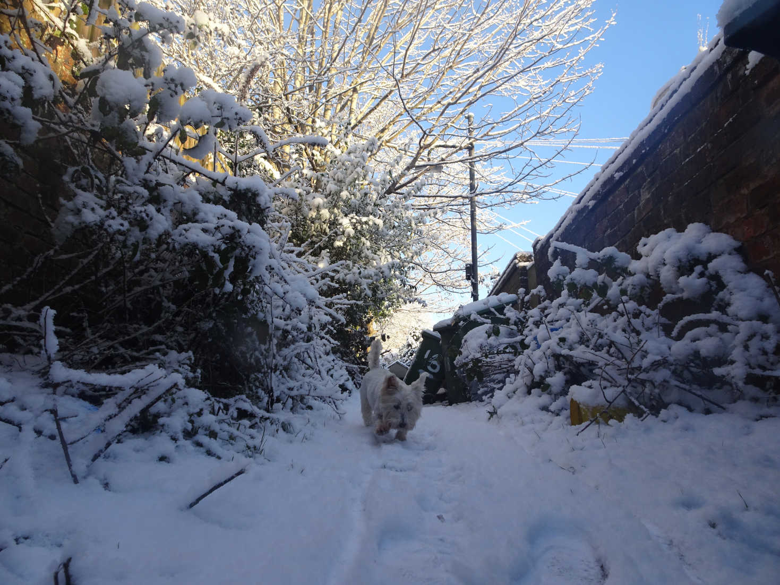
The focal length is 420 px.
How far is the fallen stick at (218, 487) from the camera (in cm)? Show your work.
Edges: (186, 507), (245, 467)
Real size ~ 27.7 cm
Apparent size = sqrt((245 - 186)**2 + (507 - 467)**2) = 71 px
Distance from the camera = focal length * real size / apparent size = 420 * 27.7 / 71 = 163.9 cm
